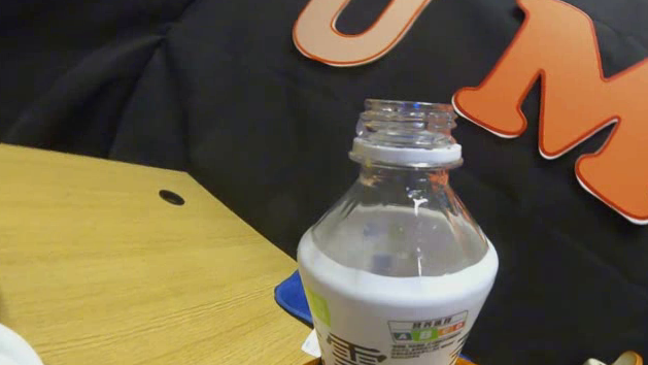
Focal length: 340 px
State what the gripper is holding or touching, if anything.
No gripper contact is clearly visible
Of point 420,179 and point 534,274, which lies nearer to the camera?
Point 420,179 is nearer the lens.
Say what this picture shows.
An uncapped clear plastic bottle with a mostly white label stands in front of a black fabric backdrop with large orange letters, beside a light wood surface.
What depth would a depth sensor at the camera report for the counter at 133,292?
Around 28.1 cm.
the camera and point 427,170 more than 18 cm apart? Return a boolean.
false
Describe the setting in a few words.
A light wood surface against black fabric
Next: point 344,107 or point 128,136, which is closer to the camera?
Point 344,107 is closer to the camera.
